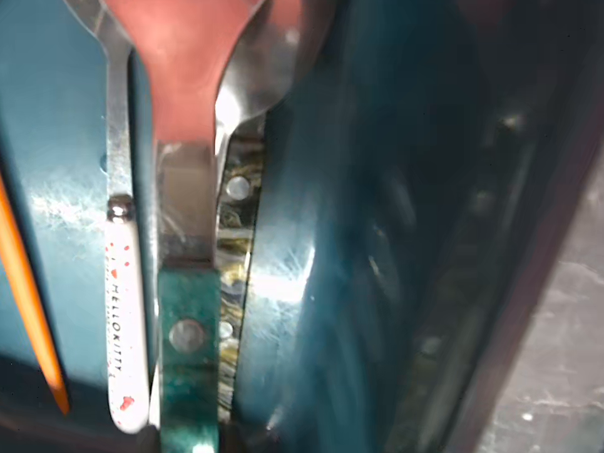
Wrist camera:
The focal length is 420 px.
Between the green-handled spoon @ [185, 233] and the spot at pixel [315, 340], which is nearer the lens? Answer in JSON.
Answer:
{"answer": "green-handled spoon @ [185, 233]"}
Please compute the straight-line distance between the spot at pixel [27, 330] and the spot at pixel [315, 340]. Report lengths in m. Answer in JSON.
Answer:
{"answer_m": 0.099}
Tell me by how much the spot at pixel [2, 147] is farther from the camera than the spot at pixel [121, 18]. Report lengths in m. Answer in JSON.
Answer:
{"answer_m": 0.045}
Determine whether the spot at pixel [350, 30] or the spot at pixel [165, 89] is closer to the camera. Answer in JSON.
Answer:
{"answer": "spot at pixel [165, 89]"}
the depth at the spot at pixel [27, 330]? Report lengths in m. Answer in JSON.
Answer:
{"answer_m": 0.131}
Where along the depth axis is the spot at pixel [27, 424], counting from the camera? Report lengths in m. Answer in JSON.
Answer:
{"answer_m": 0.149}
